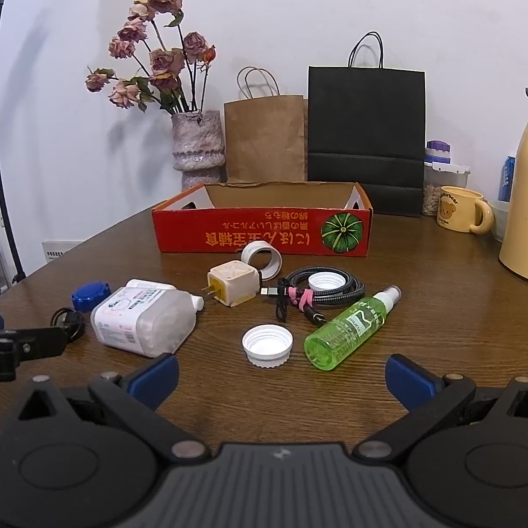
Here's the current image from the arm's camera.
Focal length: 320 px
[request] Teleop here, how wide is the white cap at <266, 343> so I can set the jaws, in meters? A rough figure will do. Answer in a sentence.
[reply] The true width of the white cap at <266, 343> is 0.04 m.
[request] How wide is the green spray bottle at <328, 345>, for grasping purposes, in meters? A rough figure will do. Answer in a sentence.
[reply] Side to side, the width of the green spray bottle at <328, 345> is about 0.03 m.
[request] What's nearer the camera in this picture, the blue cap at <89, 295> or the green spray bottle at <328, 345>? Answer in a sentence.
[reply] In the comparison between the blue cap at <89, 295> and the green spray bottle at <328, 345>, the closer to the camera is the green spray bottle.
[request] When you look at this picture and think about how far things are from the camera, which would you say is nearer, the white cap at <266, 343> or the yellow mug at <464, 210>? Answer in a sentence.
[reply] Weighing the white cap at <266, 343> against the yellow mug at <464, 210> for camera distance, the nearer is the white cap.
